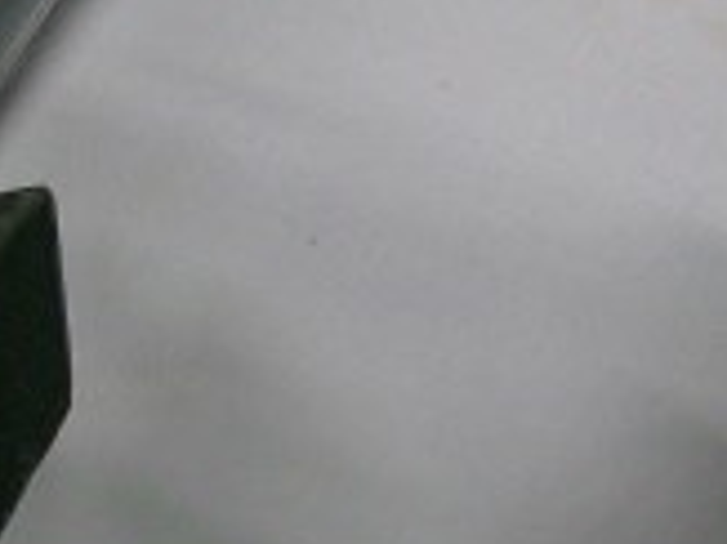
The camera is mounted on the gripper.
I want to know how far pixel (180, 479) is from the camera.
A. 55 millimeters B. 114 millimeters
B.
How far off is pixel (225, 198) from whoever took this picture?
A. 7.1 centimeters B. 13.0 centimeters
B.
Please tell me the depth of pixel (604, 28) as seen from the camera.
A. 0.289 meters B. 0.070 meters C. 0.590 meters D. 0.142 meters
D.
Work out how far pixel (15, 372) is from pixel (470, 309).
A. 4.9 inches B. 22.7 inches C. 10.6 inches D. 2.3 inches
D.
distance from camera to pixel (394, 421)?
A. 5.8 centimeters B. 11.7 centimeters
B.
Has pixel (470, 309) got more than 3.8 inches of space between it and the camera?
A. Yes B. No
A.
